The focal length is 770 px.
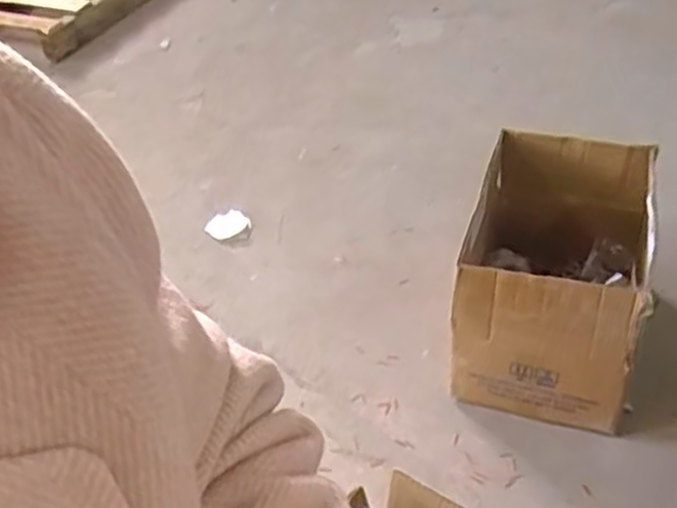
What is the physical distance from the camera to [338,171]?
1893 mm

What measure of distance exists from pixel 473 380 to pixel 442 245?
42.6 centimetres

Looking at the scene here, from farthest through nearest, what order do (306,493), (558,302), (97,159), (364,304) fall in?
1. (364,304)
2. (558,302)
3. (306,493)
4. (97,159)

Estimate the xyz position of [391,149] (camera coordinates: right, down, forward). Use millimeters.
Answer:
(133, -262, 1916)

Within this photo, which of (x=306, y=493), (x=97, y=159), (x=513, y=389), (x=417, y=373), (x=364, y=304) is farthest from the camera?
(x=364, y=304)

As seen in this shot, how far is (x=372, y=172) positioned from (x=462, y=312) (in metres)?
0.705

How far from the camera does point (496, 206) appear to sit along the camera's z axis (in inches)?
57.20

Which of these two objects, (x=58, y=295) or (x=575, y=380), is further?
(x=575, y=380)

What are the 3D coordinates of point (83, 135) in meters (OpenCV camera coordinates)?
(-0.086, -0.040, 0.260)

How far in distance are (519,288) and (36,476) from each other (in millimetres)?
962

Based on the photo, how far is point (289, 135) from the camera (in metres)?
2.049

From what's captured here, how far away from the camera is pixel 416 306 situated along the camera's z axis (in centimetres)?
150.3

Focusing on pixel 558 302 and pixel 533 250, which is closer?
pixel 558 302

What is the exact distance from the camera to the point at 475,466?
1233 mm

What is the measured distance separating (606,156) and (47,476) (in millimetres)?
1232

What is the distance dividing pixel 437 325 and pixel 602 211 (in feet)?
1.178

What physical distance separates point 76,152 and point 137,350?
0.226 feet

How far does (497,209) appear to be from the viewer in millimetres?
1457

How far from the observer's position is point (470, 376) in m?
1.246

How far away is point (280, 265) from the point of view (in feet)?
5.319

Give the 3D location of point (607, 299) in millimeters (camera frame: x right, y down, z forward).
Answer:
(378, 64, 1075)

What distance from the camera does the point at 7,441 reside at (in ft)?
0.738
